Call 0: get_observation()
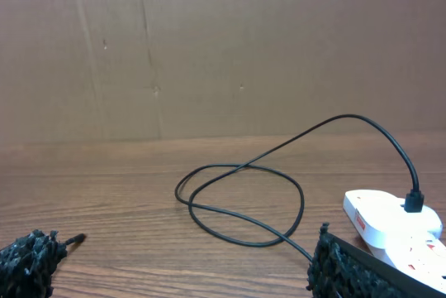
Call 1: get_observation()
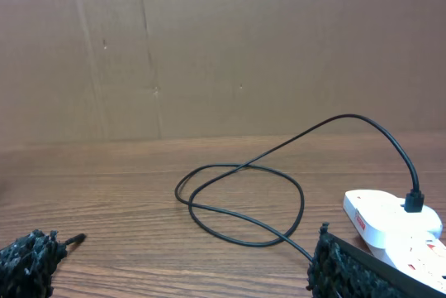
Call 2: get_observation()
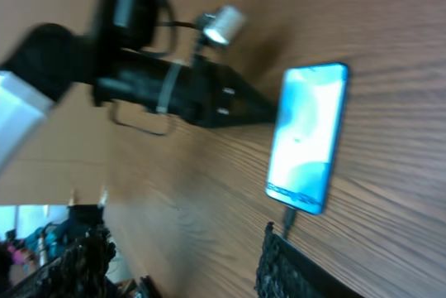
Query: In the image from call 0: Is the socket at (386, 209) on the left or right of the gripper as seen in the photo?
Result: right
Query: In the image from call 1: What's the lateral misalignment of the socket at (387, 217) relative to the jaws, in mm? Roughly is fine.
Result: right: 212 mm
